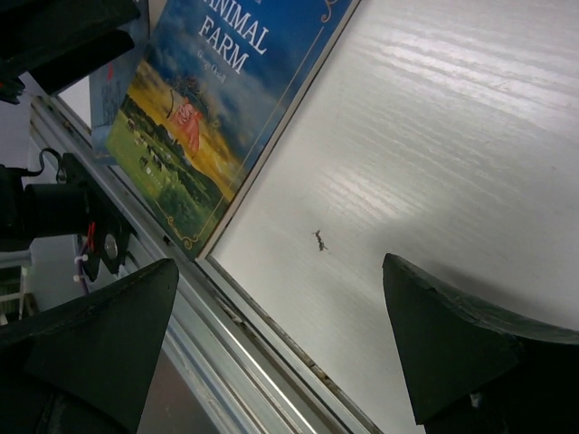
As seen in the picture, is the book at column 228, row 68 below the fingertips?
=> No.
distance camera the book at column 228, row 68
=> About 9.1in.
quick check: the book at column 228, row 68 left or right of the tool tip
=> left
